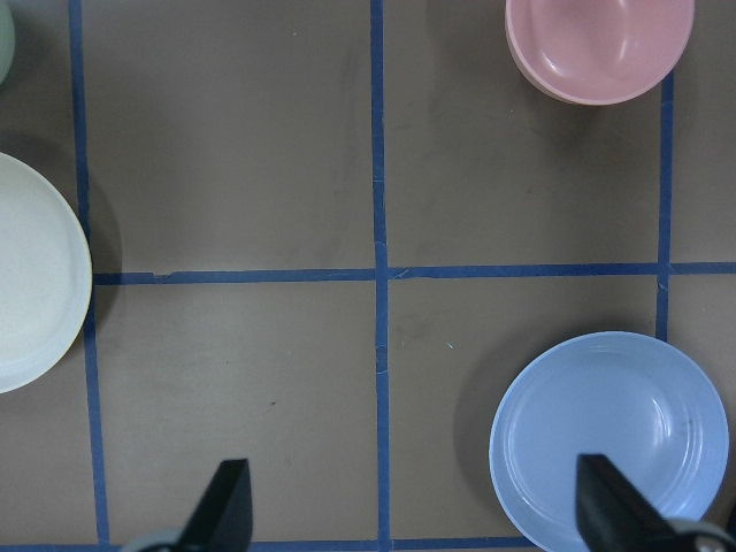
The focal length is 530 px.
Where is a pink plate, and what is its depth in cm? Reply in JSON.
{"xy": [593, 52], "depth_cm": 43.0}
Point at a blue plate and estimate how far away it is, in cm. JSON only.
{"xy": [619, 396], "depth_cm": 45.8}
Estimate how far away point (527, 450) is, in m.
0.460
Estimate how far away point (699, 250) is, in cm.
45.1
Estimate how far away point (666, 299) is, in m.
0.455
